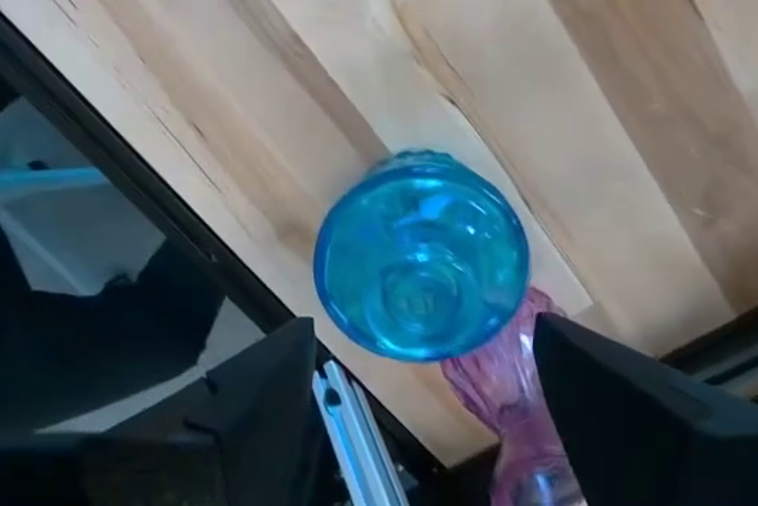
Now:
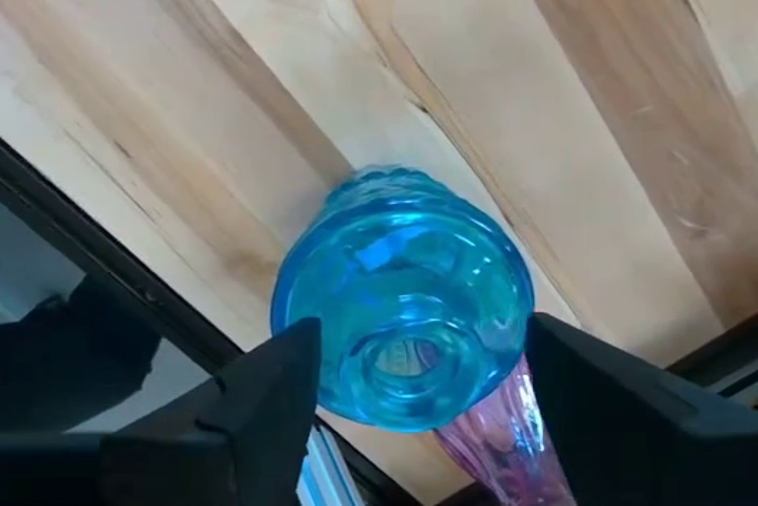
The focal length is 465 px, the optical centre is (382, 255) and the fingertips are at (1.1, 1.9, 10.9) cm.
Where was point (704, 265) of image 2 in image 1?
[714, 253]
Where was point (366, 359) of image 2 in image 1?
[387, 292]
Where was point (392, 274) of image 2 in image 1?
[412, 228]
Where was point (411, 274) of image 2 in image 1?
[427, 229]
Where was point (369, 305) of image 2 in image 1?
[391, 250]
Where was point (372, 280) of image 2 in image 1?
[394, 232]
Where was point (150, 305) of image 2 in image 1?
[215, 266]
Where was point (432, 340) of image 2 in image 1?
[441, 281]
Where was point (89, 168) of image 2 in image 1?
[173, 148]
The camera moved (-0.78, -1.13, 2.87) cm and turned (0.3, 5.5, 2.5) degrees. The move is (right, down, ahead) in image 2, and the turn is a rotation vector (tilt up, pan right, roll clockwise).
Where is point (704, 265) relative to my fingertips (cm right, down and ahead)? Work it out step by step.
Match in image 1: (714, 253)
Lens distortion: small
Without the rotation = (714, 253) rotated by (-0.3, -5.5, -2.5) degrees = (650, 243)
Parallax in x = 650 - 704 = -54 px
Pixels from centre = 650 - 382 = 268 px
Depth = (focal length × move right - pixels from centre × move ahead) / parallax = (465 × (-0.78) - 268 × 2.87) / (-54) = (-362.7 - 769.16) / (-54) = -1131.86 / (-54) = 21.0 cm
Right of the camera = (x - centre x) × depth / focal length = (704 - 382) × 21.0 / 465 = 14.5 cm
Down from the camera = (y - centre y) × depth / focal length = (265 - 255) × 21.0 / 465 = 0.5 cm
Offset = (right, down, depth) - fingertips = (14.5, 0.5, 21.0) - (1.1, 1.9, 10.9) = (13.4, -1.4, 10.1) cm
Between the fingers? no
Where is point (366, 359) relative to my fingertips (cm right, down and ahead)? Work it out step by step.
Match in image 1: (387, 292)
Lens distortion: small
Without the rotation = (387, 292) rotated by (-0.3, -5.5, -2.5) degrees = (344, 295)
Parallax in y = 295 - 359 = -64 px
Pixels from centre = 295 - 255 = 40 px
Depth = (focal length × move down - pixels from centre × move ahead) / parallax = (465 × (-1.13) - 40 × 2.87) / (-64) = (-525.45 - 114.8) / (-64) = -640.25 / (-64) = 10.0 cm
Right of the camera = (x - centre x) × depth / focal length = (366 - 382) × 10.0 / 465 = -0.3 cm
Down from the camera = (y - centre y) × depth / focal length = (359 - 255) × 10.0 / 465 = 2.2 cm
Offset = (right, down, depth) - fingertips = (-0.3, 2.2, 10.0) - (1.1, 1.9, 10.9) = (-1.4, 0.3, -0.9) cm
Between the fingers? yes
